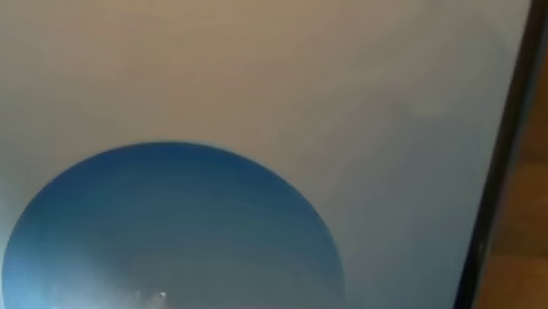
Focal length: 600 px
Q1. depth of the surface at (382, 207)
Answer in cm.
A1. 7.4 centimetres

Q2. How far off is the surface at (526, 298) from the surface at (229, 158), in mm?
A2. 49 millimetres

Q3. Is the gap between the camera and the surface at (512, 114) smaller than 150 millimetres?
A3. yes

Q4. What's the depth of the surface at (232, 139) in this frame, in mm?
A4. 69 millimetres

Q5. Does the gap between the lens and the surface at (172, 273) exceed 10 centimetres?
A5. no

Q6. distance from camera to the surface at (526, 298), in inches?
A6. 3.5 inches

